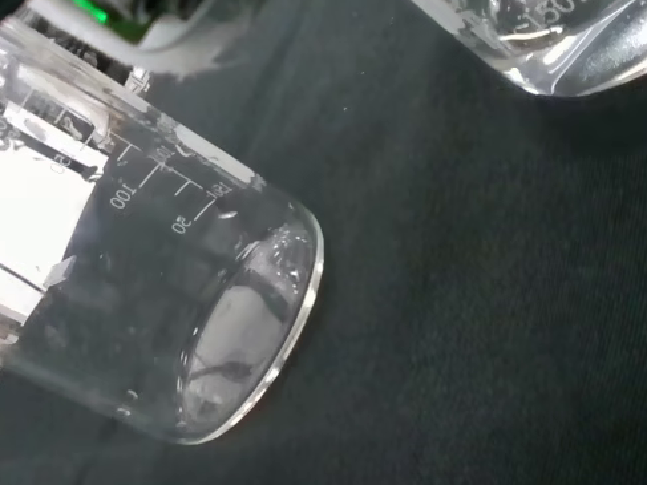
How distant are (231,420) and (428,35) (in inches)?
4.11

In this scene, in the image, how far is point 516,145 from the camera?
5.63 inches

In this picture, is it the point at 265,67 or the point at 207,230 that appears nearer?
the point at 207,230

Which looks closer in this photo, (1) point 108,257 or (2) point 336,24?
(1) point 108,257

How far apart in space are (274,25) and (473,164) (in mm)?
214

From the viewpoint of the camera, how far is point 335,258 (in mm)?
178

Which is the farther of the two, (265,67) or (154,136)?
(265,67)

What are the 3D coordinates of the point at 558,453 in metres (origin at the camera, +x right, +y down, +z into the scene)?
(0.029, 0.026, 0.100)

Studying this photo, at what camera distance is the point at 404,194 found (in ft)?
0.55

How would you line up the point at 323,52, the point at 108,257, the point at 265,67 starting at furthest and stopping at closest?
the point at 265,67 > the point at 323,52 > the point at 108,257

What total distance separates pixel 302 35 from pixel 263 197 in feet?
0.45

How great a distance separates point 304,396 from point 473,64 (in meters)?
0.08

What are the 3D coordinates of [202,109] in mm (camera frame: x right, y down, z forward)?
(-56, -61, 371)

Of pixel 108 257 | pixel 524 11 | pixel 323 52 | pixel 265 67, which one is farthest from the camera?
pixel 265 67

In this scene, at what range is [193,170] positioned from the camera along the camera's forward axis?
17.0 cm

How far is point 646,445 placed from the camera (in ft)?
0.30

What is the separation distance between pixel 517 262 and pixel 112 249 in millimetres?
78

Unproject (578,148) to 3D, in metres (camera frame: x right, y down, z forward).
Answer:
(0.040, -0.015, 0.128)

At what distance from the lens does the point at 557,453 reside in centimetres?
10.0

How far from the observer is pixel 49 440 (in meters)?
0.28

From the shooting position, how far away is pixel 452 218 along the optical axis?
14.8 centimetres

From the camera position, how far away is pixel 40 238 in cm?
15.1

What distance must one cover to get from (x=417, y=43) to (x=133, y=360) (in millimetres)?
105
